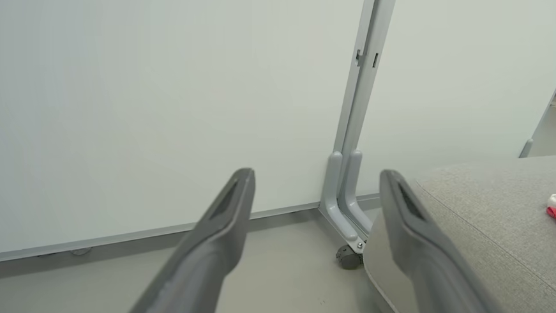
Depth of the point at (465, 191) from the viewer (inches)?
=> It's about 19 inches away.
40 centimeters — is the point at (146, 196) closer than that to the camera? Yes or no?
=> No
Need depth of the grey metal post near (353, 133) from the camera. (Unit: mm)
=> Somewhere near 815 millimeters.
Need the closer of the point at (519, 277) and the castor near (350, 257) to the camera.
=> That would be the point at (519, 277).
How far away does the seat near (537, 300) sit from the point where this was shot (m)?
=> That's 0.33 meters.
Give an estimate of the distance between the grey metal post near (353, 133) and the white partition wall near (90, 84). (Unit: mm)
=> approx 582 millimeters
